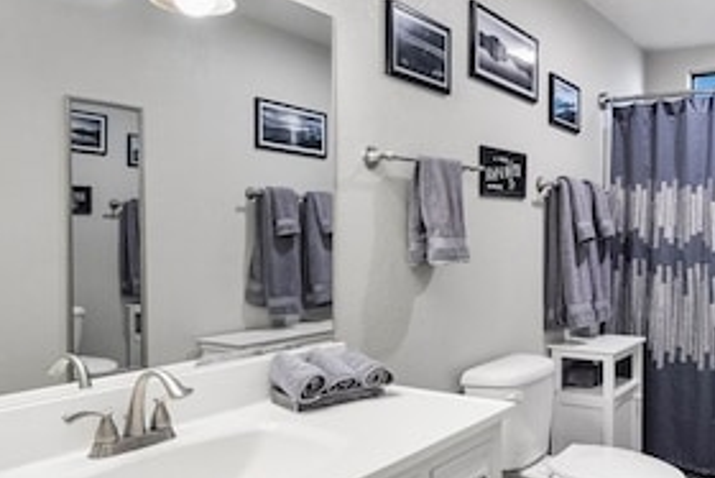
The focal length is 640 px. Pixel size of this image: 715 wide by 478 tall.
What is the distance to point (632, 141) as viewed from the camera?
3.16 meters

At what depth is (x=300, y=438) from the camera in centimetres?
139

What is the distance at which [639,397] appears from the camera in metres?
2.91

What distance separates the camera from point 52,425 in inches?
52.0

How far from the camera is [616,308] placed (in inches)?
125

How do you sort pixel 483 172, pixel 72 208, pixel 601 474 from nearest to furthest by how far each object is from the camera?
pixel 72 208 → pixel 601 474 → pixel 483 172

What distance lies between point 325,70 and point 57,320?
2.89ft

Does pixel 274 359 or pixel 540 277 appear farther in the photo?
pixel 540 277

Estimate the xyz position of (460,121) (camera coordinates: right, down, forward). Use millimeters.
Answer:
(384, -421, 2267)

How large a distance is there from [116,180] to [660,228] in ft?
8.43

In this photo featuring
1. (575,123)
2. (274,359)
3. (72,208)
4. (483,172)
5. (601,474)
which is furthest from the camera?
(575,123)

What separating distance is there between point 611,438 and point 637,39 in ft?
7.76

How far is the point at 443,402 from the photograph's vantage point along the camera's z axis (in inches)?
60.9

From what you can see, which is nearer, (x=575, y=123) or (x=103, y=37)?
(x=103, y=37)

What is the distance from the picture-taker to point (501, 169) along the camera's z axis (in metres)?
2.46

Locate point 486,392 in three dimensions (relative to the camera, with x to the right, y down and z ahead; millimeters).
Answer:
(456, 528, 2166)

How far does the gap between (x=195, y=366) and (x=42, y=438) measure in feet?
1.04

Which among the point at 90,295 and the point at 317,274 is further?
the point at 317,274

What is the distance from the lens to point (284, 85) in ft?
5.66

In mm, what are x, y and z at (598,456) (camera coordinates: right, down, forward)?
(866, 780, 2160)

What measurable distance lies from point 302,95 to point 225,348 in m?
0.67

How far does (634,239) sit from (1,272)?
2762 mm

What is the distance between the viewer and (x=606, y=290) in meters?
2.96
